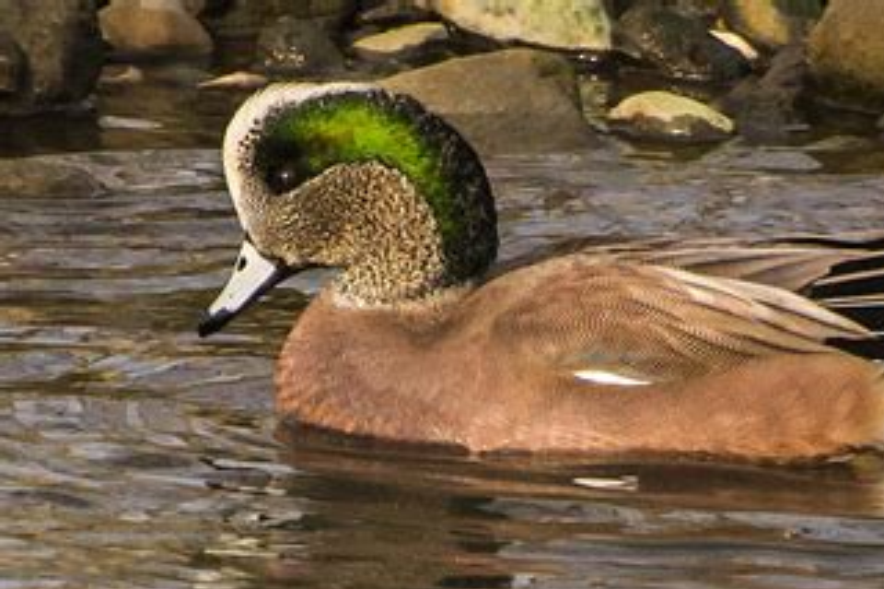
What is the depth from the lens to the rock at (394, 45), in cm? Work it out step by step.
Edge pixels: (351, 49), (450, 37)
Real size parallel to the image plane ~ 34.3 cm
Apparent size = sqrt((450 - 351)**2 + (49 - 37)**2) = 100 px
Focal length ~ 3510 px
Distance from the camera = focal length * real size / apparent size = 3510 * 34.3 / 100 = 1203.9 cm
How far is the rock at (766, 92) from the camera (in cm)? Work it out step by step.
Edge pixels: (727, 114), (805, 51)
Real size parallel to the image plane ~ 32.7 cm
Apparent size = sqrt((805 - 727)**2 + (114 - 51)**2) = 100 px
Distance from the camera = focal length * real size / apparent size = 3510 * 32.7 / 100 = 1147.8 cm
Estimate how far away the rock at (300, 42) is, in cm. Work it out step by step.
Edge pixels: (256, 56), (345, 56)
Real size parallel to the image plane ~ 29.8 cm
Apparent size = 345 - 256 = 89 px
Distance from the camera = focal length * real size / apparent size = 3510 * 29.8 / 89 = 1175.3 cm
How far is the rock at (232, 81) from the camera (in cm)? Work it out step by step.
Edge pixels: (198, 82), (267, 82)
Real size parallel to the image plane ~ 22.7 cm
Apparent size = 267 - 198 = 69 px
Distance from the camera = focal length * real size / apparent size = 3510 * 22.7 / 69 = 1154.7 cm
